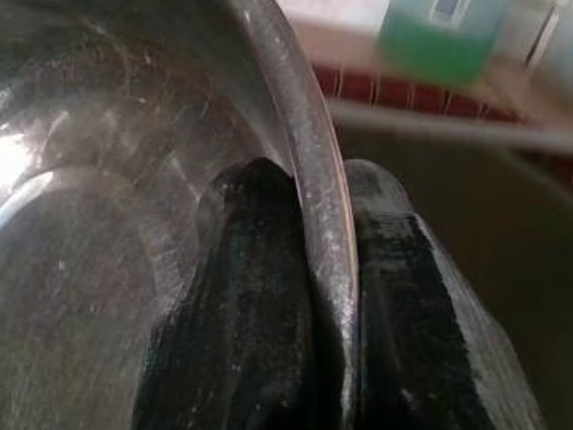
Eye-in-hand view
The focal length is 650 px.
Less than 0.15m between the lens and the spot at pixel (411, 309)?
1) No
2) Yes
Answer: 2
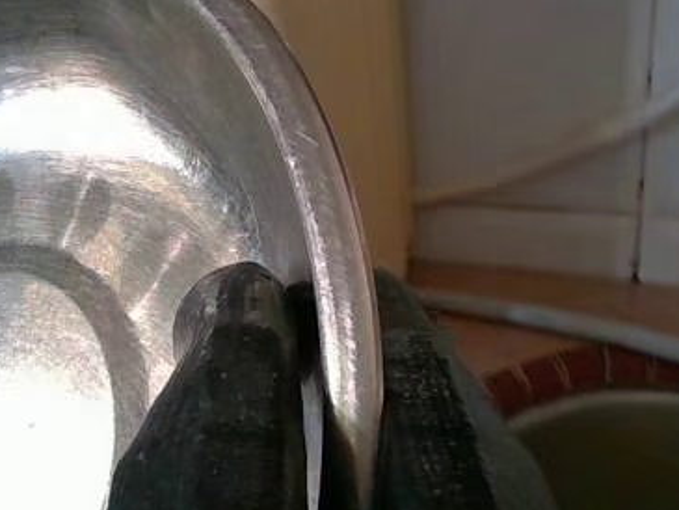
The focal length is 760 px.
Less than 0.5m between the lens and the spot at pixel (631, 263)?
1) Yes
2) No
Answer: 1
